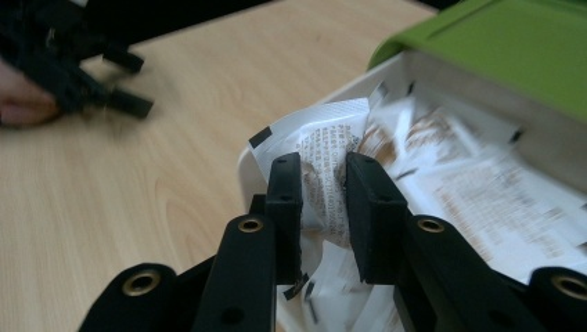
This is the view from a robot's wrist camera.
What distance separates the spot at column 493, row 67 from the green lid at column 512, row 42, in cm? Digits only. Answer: 3.5
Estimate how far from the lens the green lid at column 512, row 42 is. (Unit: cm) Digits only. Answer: 16.7
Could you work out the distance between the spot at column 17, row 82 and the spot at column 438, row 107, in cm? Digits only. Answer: 35.9
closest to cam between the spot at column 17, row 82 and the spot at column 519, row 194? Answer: spot at column 519, row 194
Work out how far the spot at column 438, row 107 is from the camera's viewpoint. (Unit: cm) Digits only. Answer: 18.6
